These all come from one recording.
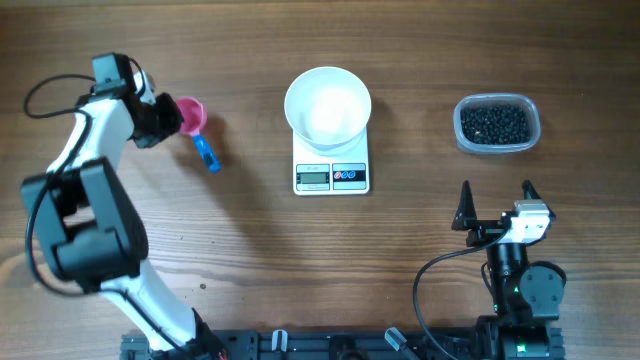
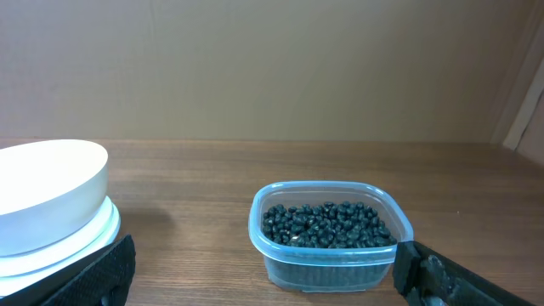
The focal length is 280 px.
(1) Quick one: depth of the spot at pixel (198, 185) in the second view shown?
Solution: 46.6 cm.
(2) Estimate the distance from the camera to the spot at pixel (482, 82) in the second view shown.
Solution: 58.5 cm.
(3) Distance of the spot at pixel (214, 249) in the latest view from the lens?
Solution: 34.0 cm.
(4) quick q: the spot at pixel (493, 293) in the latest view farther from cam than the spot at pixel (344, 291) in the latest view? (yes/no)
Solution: No.
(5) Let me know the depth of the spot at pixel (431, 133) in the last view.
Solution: 63.7 cm.
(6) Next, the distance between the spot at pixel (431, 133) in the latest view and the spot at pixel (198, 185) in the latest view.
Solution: 53.5 cm.
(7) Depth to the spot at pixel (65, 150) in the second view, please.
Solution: 37.0 cm.
